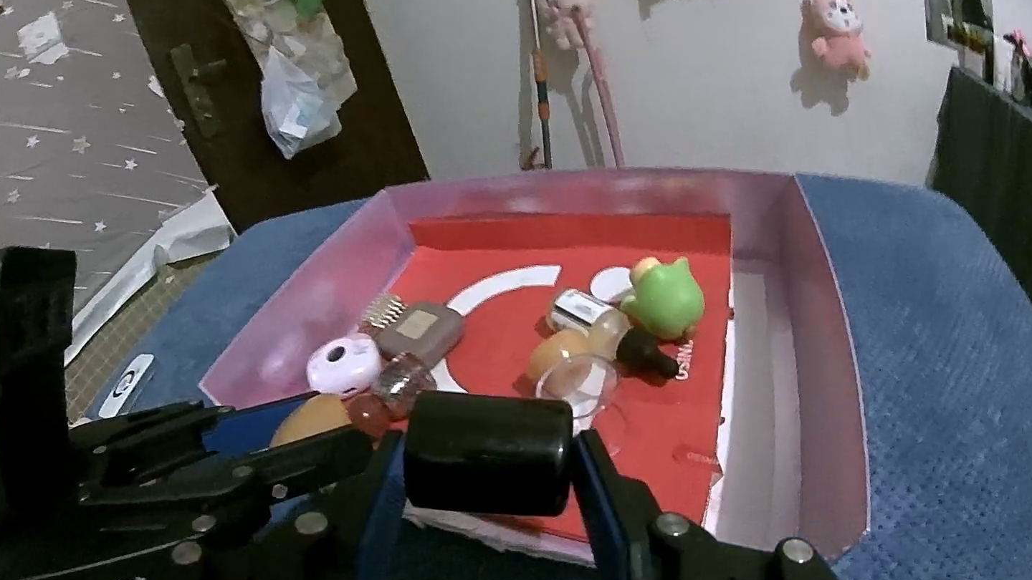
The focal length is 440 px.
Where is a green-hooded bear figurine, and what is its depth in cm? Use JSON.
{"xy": [665, 302], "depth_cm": 21.8}
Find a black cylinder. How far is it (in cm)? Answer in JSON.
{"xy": [481, 454], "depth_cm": 10.7}
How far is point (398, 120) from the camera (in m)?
1.430
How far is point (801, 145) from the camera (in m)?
0.970
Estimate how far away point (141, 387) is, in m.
0.376
